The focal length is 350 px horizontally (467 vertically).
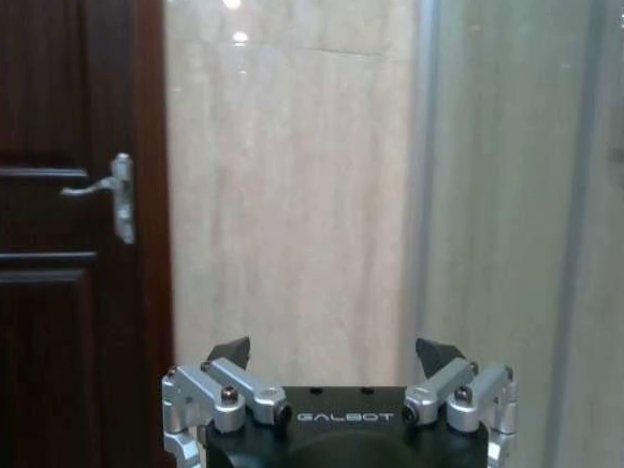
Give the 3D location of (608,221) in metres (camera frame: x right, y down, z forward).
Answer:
(0.316, -0.010, 0.368)

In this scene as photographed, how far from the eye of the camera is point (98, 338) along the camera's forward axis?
32.11 inches

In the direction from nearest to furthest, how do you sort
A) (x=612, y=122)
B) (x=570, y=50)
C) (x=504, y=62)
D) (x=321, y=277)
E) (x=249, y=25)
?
(x=612, y=122), (x=570, y=50), (x=504, y=62), (x=249, y=25), (x=321, y=277)

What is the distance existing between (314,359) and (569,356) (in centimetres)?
49.6

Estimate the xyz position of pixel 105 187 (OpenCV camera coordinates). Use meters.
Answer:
(-0.449, -0.077, 0.766)

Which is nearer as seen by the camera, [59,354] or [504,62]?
[504,62]

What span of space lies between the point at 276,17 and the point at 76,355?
28.55 inches

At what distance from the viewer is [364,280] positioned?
30.72 inches

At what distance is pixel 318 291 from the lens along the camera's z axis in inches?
30.27

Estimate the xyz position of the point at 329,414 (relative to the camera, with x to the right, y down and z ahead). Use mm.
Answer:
(6, 51, 132)

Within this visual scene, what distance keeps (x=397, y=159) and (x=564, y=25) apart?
1.204 feet

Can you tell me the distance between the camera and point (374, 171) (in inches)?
29.60

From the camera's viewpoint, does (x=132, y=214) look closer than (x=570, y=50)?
No

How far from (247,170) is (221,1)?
24.4cm

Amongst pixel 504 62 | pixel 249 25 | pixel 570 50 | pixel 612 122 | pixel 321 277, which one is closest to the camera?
pixel 612 122

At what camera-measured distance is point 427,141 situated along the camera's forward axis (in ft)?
2.353

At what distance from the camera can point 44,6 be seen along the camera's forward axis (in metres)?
0.719

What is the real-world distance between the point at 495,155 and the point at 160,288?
635 mm

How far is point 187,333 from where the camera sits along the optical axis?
0.743 m

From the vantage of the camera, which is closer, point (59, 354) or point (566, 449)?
point (566, 449)

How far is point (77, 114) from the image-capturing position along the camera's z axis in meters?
0.751

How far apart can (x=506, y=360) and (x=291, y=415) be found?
475 millimetres

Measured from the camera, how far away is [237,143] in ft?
2.316
